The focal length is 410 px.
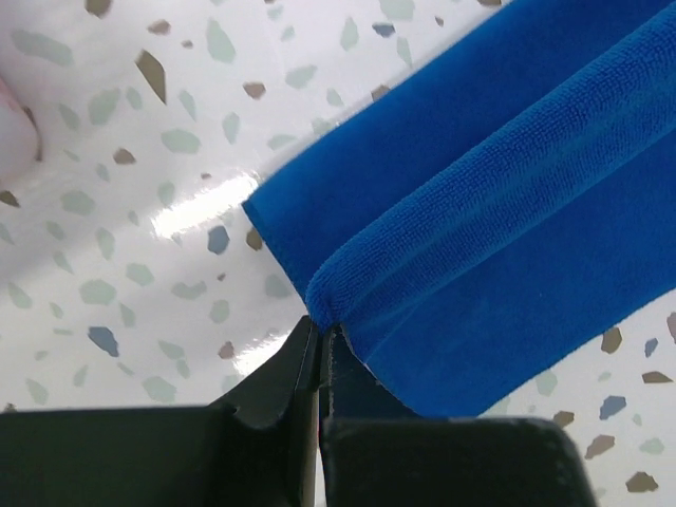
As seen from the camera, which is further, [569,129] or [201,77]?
[201,77]

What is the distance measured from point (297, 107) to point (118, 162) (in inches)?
3.93

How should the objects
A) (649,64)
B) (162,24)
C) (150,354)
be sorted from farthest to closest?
1. (150,354)
2. (162,24)
3. (649,64)

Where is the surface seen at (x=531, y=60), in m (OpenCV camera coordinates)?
(0.094, -0.099, 0.205)

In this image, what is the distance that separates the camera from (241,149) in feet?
0.716

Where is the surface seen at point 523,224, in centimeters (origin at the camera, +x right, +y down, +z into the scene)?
(6.8, -1.2, 15.7)

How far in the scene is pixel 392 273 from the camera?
14.0 cm

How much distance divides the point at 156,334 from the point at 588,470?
273mm

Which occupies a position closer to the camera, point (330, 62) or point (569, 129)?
point (569, 129)

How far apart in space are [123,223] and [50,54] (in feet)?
0.301

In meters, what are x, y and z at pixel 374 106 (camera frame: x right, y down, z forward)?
(0.015, -0.078, 0.212)

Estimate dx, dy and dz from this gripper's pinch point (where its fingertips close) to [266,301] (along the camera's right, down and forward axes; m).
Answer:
(-0.036, 0.001, 0.083)

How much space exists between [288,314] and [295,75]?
0.421 ft

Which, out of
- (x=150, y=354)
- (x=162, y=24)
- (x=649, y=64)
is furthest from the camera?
(x=150, y=354)

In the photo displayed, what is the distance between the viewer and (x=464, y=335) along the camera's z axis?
8.94 inches

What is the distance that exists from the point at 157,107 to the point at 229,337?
13.0cm

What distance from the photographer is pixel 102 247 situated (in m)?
0.225

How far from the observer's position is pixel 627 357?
24.0 cm

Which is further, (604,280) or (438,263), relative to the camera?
(604,280)

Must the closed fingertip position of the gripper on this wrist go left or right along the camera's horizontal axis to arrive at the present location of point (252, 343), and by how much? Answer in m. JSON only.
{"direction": "left", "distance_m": 0.044}

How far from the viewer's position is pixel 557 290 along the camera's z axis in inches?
8.88

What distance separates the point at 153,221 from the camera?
0.224 meters

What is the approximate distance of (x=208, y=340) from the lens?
235 mm

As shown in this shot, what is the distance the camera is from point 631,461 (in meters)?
0.251

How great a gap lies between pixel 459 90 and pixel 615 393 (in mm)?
199

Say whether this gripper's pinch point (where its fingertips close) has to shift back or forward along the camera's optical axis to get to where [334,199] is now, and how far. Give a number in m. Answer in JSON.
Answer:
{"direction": "forward", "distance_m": 0.065}

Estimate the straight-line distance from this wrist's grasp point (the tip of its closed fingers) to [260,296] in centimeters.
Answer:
9.2
